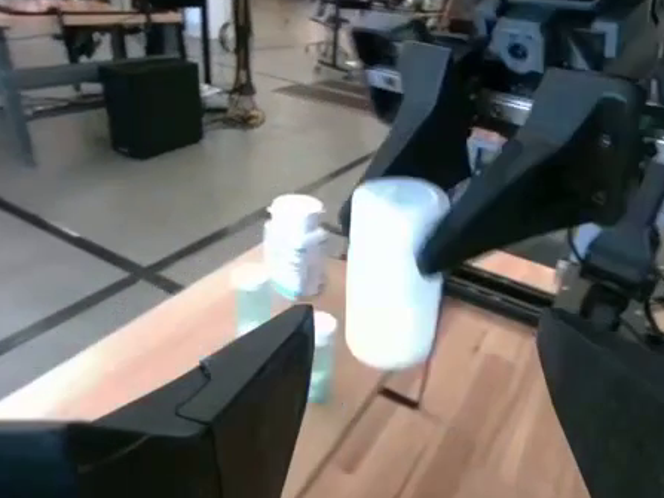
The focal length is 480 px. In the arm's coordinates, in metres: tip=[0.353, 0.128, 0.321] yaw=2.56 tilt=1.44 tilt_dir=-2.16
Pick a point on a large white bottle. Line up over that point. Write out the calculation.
Large white bottle: pixel (400, 204)
Spot straight below the gripper: below the image
Offset right in the image ≈ -0.009 m
Offset up in the image ≈ 0.053 m
Image right, in the arm's axes = (cos(yaw), sin(yaw)) = (cos(2.56), sin(2.56)) = (-0.836, 0.549)
Image up, in the arm's axes = (-sin(yaw), cos(yaw)) = (-0.549, -0.836)
Move = offset right × image right + offset up × image up = -0.009 × (-0.836, 0.549) + 0.053 × (-0.549, -0.836) = (-0.022, -0.049) m
Goal = tip + move = (0.353, 0.128) + (-0.022, -0.049) = (0.331, 0.079) m
Length of the move = √((-0.022)² + (-0.049)²) = 0.054 m
Lined up to begin with (within 0.02 m)? 0.054 ≥ 0.02, so no
